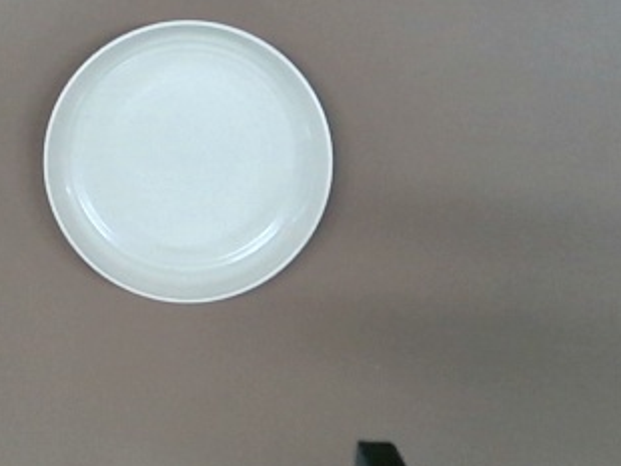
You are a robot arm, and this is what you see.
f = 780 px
Q1. camera to the spot at (x=47, y=217) distance pls
A1. Around 21.5 inches.

Q2. Please compute the straight-line distance between the spot at (x=49, y=455) and the spot at (x=287, y=95).
A2. Around 13.3 inches.

Q3. How much distance separates the camera from the spot at (x=153, y=403)?
A3. Around 23.6 inches.

